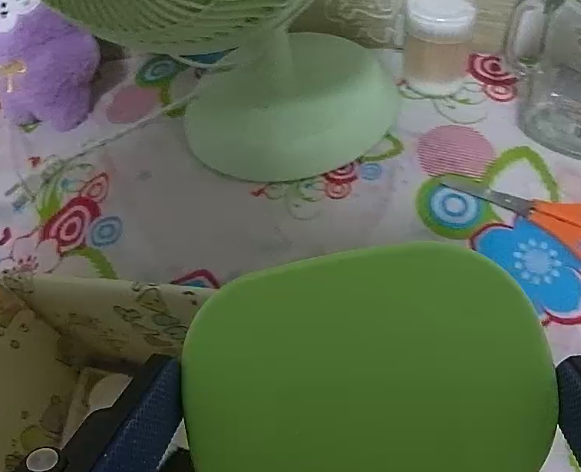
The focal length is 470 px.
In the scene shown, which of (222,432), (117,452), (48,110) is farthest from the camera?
(48,110)

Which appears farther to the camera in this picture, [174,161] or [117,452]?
[174,161]

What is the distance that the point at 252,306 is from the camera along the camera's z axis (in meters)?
0.116

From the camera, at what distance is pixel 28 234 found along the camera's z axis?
341mm

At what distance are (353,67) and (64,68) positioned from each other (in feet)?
0.836

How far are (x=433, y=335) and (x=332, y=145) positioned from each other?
0.789ft

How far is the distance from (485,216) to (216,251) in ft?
0.578

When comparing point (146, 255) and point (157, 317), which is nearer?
point (157, 317)

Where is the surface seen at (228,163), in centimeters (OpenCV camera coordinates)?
(-4.6, -5.2, 34.0)

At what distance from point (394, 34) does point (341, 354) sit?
1.253ft

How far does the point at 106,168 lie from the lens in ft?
1.208

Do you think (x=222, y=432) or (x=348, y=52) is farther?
(x=348, y=52)

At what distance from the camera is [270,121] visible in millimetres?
338

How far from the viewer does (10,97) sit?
387mm

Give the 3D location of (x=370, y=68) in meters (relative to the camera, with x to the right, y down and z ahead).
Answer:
(0.061, -0.135, 0.360)

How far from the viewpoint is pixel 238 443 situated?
103 millimetres

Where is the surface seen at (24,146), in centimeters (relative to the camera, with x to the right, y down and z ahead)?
(-26.6, -8.5, 40.9)

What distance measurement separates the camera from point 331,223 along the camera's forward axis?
11.92 inches

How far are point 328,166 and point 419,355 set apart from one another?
236 mm

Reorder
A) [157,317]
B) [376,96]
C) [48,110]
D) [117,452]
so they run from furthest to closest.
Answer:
[48,110]
[376,96]
[157,317]
[117,452]

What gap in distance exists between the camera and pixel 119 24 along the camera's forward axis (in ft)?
0.696

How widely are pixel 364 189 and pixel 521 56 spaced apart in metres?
0.161

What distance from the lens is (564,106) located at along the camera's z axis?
0.901 ft
